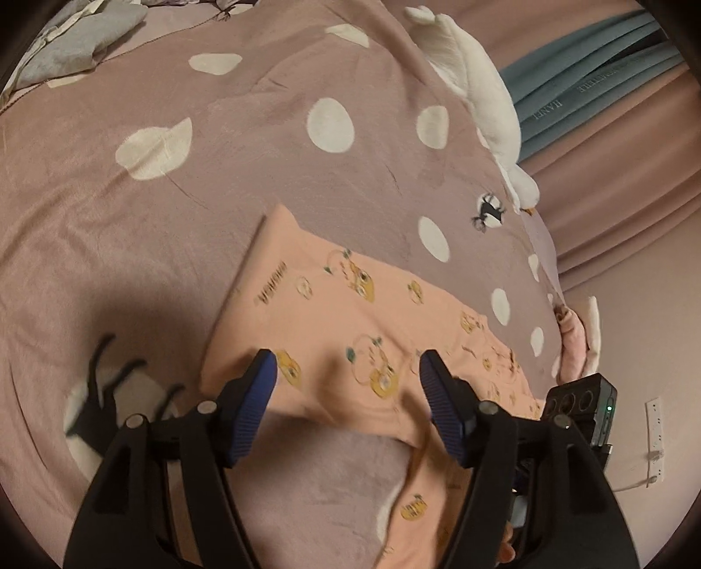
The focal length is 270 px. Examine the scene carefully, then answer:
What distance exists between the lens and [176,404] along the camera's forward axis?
0.099 m

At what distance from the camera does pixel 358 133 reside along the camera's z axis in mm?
277

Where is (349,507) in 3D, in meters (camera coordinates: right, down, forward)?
(-0.001, 0.141, 0.129)

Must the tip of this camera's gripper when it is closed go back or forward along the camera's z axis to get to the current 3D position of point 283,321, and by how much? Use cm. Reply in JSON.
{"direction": "forward", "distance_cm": 2.9}

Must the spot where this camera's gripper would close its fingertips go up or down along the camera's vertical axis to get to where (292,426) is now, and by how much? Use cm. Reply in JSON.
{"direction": "down", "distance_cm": 4.4}

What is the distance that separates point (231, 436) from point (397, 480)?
0.152m

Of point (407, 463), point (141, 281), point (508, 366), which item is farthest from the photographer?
point (508, 366)

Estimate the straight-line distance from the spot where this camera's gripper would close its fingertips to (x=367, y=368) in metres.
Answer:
0.063

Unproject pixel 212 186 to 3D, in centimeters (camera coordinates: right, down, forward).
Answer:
(-9.5, -6.9, 15.7)

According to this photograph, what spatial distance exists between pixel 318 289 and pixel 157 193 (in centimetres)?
12.9

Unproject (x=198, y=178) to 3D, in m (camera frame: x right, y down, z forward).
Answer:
(-0.104, -0.074, 0.151)

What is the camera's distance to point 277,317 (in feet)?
0.518

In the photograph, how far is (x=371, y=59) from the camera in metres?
0.262

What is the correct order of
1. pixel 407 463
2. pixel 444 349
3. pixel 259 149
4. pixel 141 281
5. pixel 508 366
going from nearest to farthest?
pixel 141 281
pixel 407 463
pixel 259 149
pixel 444 349
pixel 508 366

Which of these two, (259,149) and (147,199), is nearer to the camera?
(147,199)

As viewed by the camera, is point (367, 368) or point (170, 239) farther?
point (367, 368)

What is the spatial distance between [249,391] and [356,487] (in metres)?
0.115

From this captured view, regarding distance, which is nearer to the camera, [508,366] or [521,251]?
[508,366]

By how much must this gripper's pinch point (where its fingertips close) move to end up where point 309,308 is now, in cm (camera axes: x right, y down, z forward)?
(-2.8, -2.1, 4.6)

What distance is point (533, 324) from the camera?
489mm

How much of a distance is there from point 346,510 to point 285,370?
10.1 centimetres

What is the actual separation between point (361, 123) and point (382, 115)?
0.131 feet

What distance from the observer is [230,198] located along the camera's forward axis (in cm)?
16.4

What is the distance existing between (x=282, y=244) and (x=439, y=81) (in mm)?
363

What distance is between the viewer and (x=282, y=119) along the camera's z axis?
209mm

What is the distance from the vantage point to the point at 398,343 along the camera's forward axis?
0.219 m

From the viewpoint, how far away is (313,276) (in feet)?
0.622
